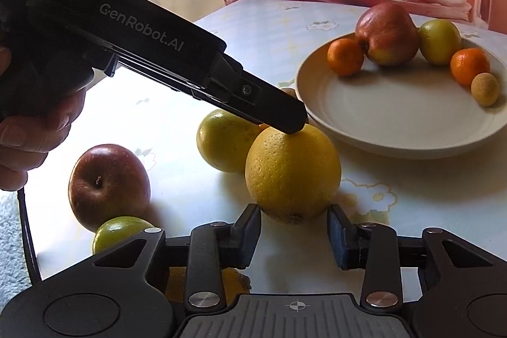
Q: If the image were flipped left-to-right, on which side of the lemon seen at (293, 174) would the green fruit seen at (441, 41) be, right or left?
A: left
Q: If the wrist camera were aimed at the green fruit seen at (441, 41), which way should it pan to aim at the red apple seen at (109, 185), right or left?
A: left
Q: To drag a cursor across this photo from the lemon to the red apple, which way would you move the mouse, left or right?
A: left
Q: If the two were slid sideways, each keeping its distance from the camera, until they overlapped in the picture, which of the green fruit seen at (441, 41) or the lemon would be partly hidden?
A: the green fruit
